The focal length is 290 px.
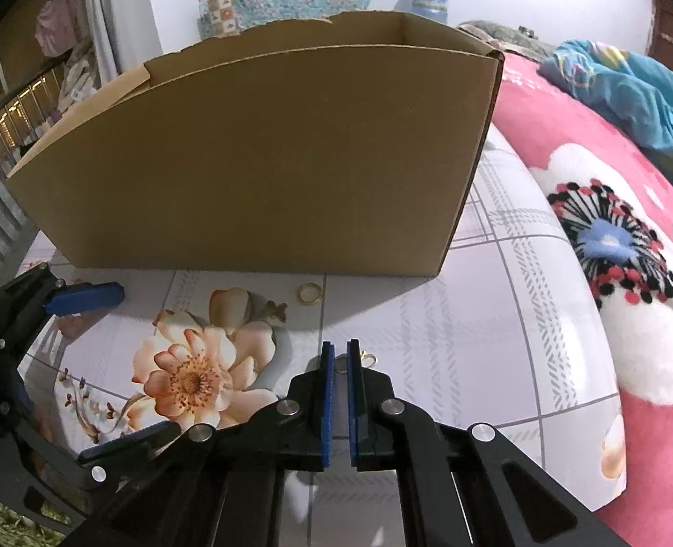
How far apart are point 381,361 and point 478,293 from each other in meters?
0.061

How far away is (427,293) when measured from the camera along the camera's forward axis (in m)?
0.143

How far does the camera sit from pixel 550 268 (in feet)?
0.416

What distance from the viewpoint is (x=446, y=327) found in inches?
5.10

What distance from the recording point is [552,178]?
174 millimetres

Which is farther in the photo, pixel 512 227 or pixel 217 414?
pixel 512 227

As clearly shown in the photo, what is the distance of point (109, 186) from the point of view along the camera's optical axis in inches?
3.98

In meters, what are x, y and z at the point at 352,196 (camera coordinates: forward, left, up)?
(0.105, -0.006, 0.029)

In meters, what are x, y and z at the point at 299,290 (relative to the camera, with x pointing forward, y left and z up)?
(0.153, 0.020, -0.009)

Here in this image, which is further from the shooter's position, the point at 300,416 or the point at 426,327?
the point at 426,327

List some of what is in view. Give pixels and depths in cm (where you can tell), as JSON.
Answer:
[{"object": "thin gold looped charm", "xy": [368, 358]}, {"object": "open cardboard box", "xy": [266, 161], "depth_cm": 9.3}, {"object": "gold ring", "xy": [308, 294]}, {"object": "pink flowered blanket", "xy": [640, 278]}, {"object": "white floral sheet", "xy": [477, 348], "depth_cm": 11.8}]

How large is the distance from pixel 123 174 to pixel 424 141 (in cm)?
12.3

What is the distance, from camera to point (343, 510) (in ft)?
0.293

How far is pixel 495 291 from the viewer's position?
0.429 ft

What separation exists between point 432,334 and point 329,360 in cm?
5.4

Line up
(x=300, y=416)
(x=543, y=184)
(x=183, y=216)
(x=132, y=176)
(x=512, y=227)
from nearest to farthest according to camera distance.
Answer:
(x=300, y=416), (x=132, y=176), (x=183, y=216), (x=512, y=227), (x=543, y=184)

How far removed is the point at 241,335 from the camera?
140mm

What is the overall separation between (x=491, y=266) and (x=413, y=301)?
48 mm
